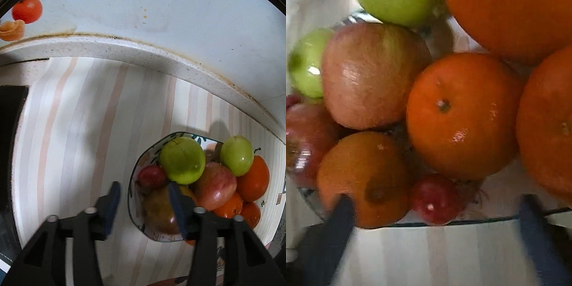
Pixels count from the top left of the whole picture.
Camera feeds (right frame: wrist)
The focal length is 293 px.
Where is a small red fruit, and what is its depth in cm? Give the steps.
Location: (437, 197)
Endpoints: (416, 183), (456, 216)
Size in the image = sqrt((456 - 416)^2 + (216 - 183)^2) = 52 px
Physical size: about 2.5 cm
Distance = focal length * physical size / size in the image = 293 * 2.5 / 52 = 14.1 cm
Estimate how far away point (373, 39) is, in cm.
14.6
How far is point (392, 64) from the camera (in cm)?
14.6
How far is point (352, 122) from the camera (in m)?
0.157
